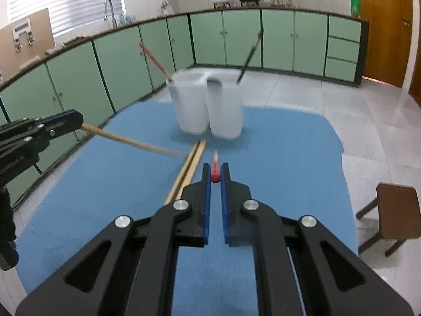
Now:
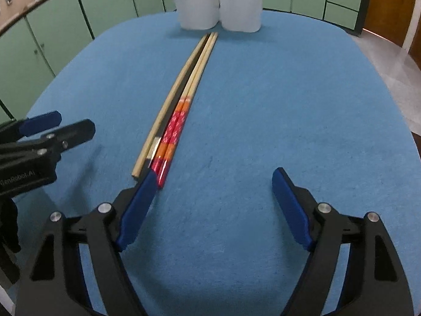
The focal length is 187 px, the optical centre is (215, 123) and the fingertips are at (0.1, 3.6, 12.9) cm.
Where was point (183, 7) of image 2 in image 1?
[180, 115]
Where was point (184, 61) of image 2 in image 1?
[179, 168]
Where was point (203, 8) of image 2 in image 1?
[195, 118]
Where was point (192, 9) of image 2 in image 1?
[187, 118]
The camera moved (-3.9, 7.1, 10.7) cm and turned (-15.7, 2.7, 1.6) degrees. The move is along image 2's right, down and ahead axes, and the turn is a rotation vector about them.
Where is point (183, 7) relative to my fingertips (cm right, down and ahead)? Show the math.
In image 1: (180, 115)
Lens distortion: too large to triangulate
Depth: about 25.6 cm
Right of the camera: about -5.1 cm
Down from the camera: about -18.8 cm
From the fingertips = (right, down, depth) - fingertips = (-5.1, -18.8, 25.6) - (0.1, 3.6, 12.9) = (-5.2, -22.4, 12.7) cm
Between the fingers? no
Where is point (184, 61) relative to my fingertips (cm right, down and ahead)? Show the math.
In image 1: (179, 168)
Lens distortion: too large to triangulate
Depth: about 22.5 cm
Right of the camera: about -3.9 cm
Down from the camera: about -7.9 cm
From the fingertips = (right, down, depth) - fingertips = (-3.9, -7.9, 22.5) - (0.1, 3.6, 12.9) = (-4.0, -11.5, 9.6) cm
Between the fingers? no
